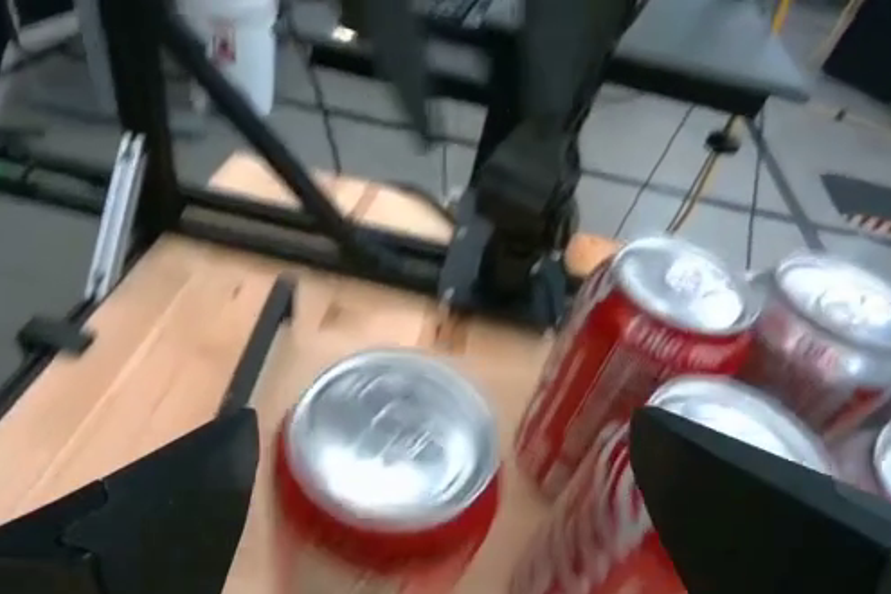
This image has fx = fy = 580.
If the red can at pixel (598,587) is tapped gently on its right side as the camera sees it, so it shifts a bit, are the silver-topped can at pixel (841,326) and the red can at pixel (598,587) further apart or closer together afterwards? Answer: further apart
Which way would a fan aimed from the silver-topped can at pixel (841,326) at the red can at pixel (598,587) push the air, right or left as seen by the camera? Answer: left
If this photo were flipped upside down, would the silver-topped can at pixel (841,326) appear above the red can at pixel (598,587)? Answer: no
